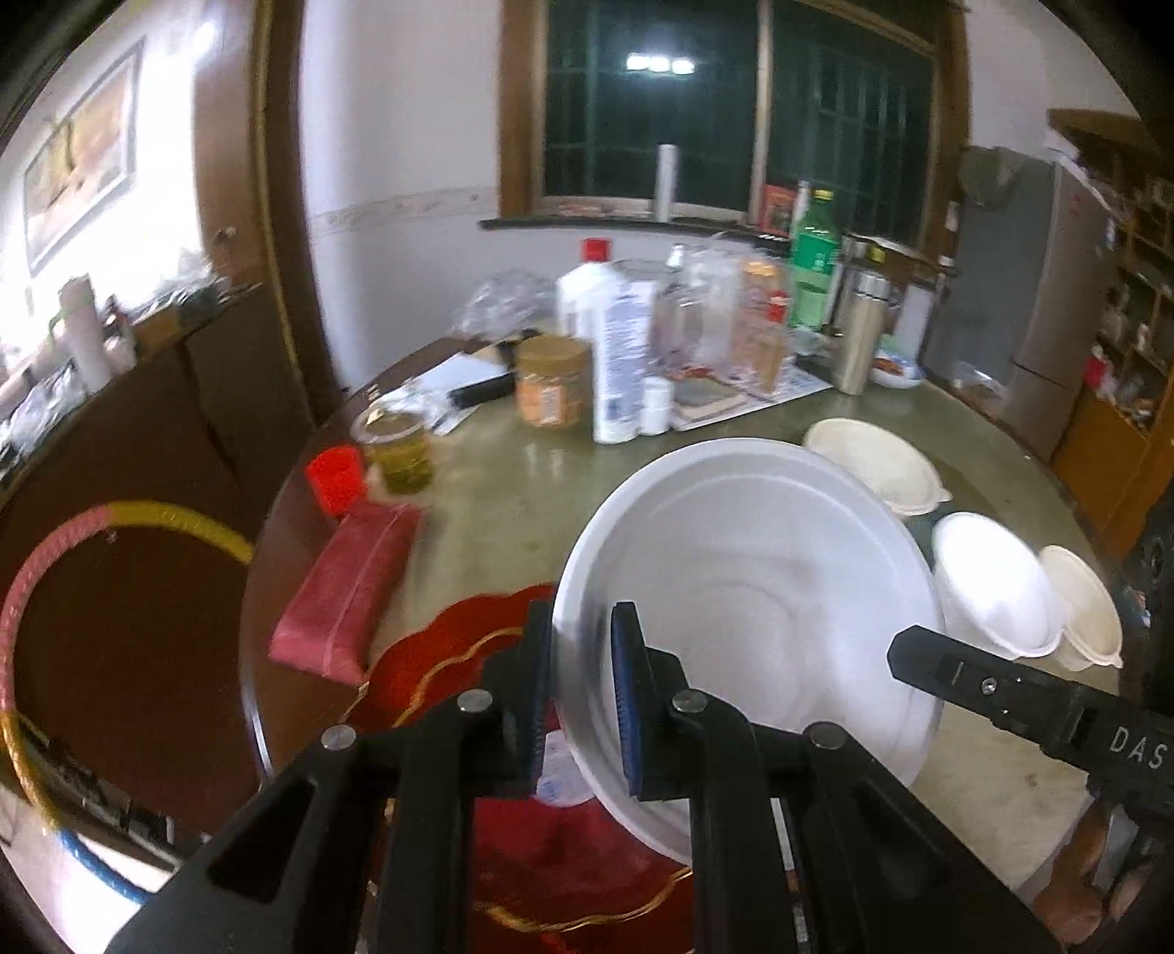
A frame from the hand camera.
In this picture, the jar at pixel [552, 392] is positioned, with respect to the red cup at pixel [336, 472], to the right.
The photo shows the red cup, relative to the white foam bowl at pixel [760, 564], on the left.
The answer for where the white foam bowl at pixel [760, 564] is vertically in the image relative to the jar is down.
